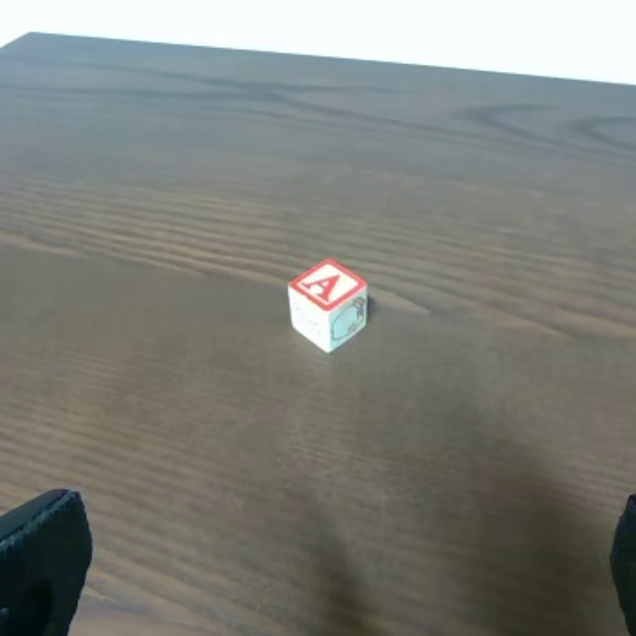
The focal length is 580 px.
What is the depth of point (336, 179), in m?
0.417
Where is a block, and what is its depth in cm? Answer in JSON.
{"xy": [329, 288], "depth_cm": 28.8}
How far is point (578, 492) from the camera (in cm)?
24.2
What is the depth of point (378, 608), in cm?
21.0
